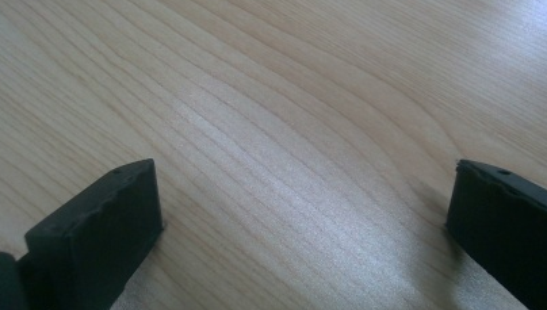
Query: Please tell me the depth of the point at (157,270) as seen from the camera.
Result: 91 millimeters
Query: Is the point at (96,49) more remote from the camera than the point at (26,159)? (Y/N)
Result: Y
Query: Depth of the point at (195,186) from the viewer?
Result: 102 millimeters
